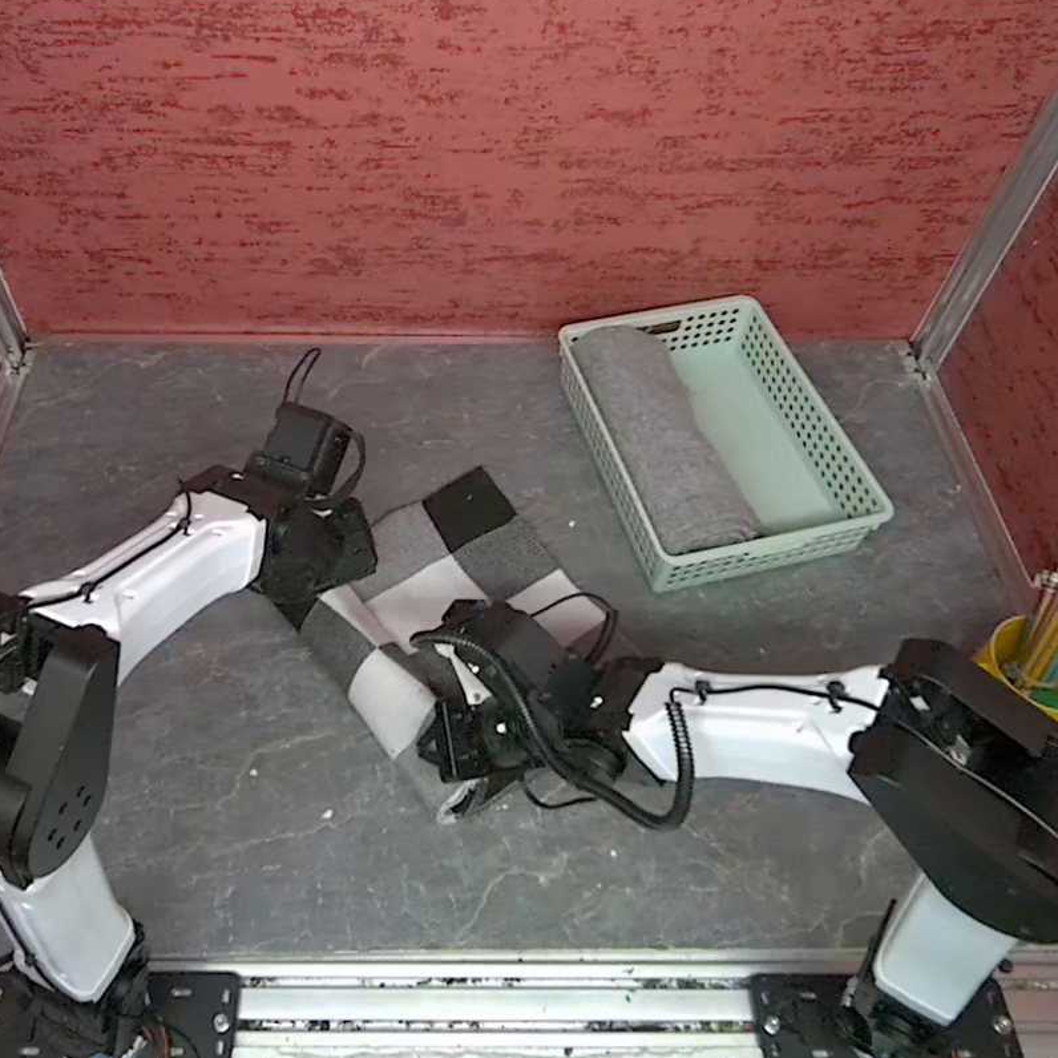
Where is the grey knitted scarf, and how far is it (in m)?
(637, 378), 1.088 m
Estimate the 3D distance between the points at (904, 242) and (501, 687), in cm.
80.1
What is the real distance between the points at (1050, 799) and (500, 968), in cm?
47.9
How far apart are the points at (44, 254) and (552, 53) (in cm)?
64.9
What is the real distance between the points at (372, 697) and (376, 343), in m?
0.51
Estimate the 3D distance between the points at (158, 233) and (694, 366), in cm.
67.0
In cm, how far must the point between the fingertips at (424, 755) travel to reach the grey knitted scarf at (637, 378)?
47.8
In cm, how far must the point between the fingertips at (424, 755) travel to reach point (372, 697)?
7.0
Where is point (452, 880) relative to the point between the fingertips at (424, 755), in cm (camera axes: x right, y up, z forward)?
2.4, -9.2, -4.8
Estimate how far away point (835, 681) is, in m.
0.53
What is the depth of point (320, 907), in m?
0.81
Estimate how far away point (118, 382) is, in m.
1.19
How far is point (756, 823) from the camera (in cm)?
86.5
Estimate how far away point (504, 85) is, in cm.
97.6
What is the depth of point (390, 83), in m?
0.98
